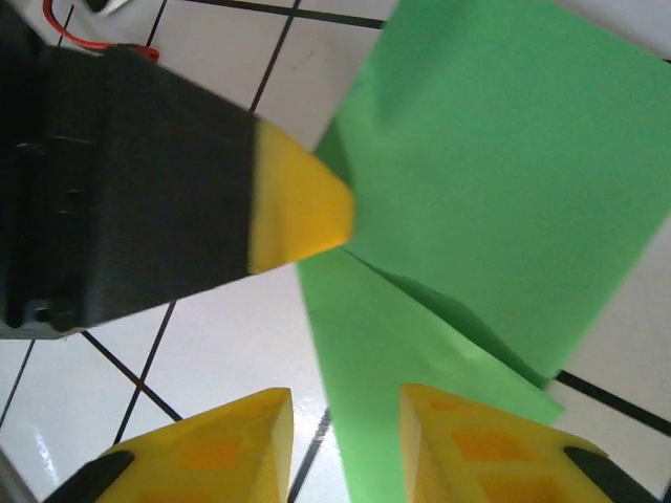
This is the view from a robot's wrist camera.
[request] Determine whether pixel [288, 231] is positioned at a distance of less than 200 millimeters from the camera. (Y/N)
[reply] Y
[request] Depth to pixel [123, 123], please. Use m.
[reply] Approx. 0.082 meters
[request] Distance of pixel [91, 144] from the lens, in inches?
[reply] Approx. 3.5 inches
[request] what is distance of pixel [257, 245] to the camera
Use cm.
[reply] Approx. 9.2 centimeters
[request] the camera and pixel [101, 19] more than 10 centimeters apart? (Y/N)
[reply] Y
